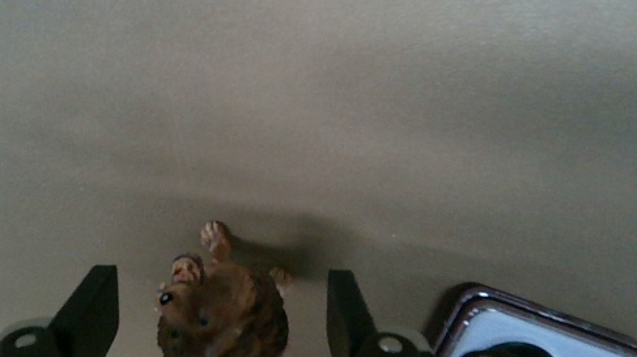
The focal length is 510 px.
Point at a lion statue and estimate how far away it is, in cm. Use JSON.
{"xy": [223, 331], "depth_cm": 12.4}
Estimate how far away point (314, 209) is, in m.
0.181
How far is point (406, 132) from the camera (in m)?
0.171
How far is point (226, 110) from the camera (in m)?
0.176
